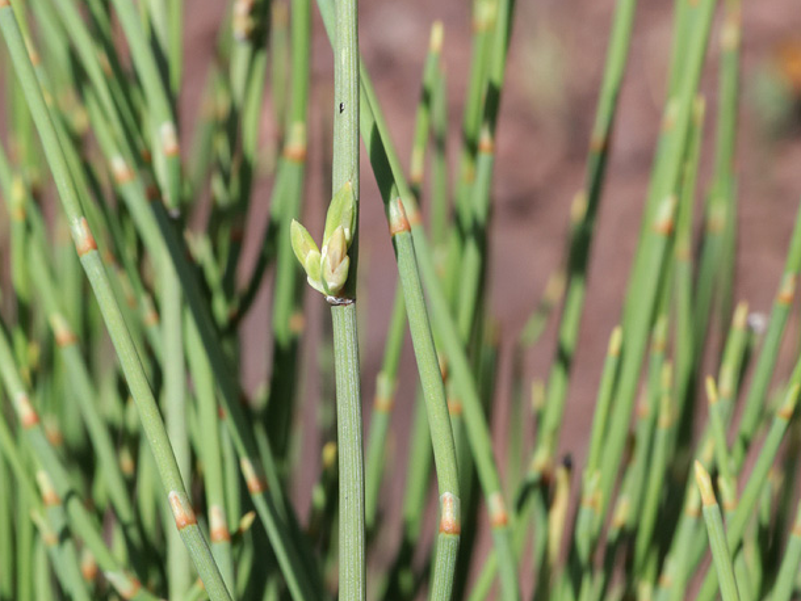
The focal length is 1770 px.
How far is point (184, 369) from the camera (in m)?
0.26
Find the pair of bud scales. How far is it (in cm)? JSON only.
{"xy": [332, 244], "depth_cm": 19.0}
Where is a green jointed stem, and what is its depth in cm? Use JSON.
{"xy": [122, 330], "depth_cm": 20.9}
